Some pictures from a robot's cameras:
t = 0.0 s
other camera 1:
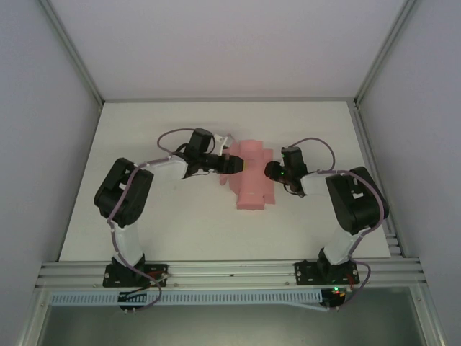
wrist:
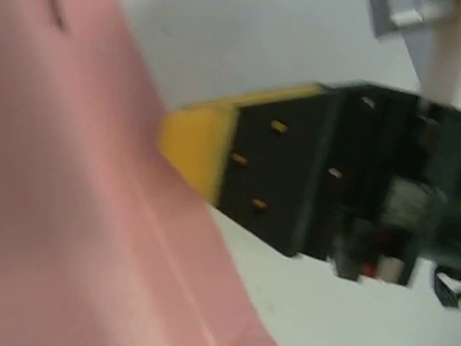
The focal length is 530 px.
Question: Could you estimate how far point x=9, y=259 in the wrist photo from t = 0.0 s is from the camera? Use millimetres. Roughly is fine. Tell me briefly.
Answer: I'd estimate 153 mm.

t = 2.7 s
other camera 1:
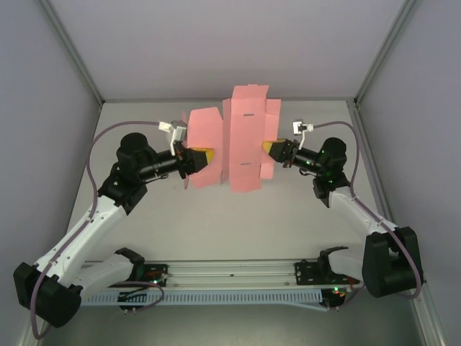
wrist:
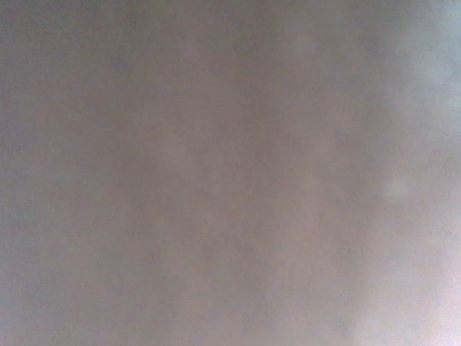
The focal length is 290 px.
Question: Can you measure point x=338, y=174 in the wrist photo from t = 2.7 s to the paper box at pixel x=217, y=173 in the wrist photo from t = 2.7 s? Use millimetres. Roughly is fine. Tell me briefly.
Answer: Just about 14 mm.

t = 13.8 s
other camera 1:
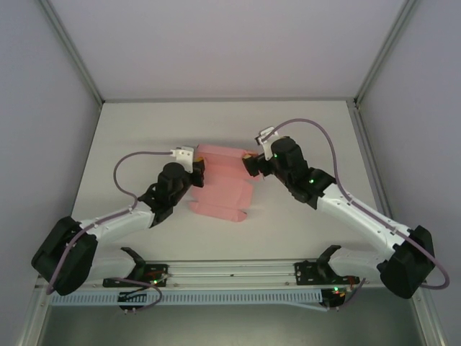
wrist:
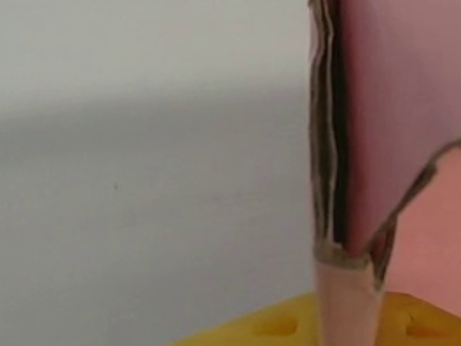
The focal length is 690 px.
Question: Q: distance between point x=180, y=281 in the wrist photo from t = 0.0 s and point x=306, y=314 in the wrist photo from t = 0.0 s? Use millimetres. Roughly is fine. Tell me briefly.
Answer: The distance is about 100 mm.

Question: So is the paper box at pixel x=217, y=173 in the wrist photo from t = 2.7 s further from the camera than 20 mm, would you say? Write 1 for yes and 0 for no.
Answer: 1

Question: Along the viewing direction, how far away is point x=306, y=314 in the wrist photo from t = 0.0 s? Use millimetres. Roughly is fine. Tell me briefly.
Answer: It's roughly 283 mm from the lens.

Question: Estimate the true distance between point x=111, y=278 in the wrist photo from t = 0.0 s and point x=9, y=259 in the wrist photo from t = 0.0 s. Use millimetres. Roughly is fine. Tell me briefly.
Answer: They're about 39 mm apart.

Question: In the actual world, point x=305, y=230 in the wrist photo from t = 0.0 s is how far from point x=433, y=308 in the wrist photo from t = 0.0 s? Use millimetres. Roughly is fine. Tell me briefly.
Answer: Best guess: 307 mm.

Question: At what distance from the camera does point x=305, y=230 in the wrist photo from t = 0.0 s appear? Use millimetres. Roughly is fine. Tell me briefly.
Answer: It's 169 mm away.

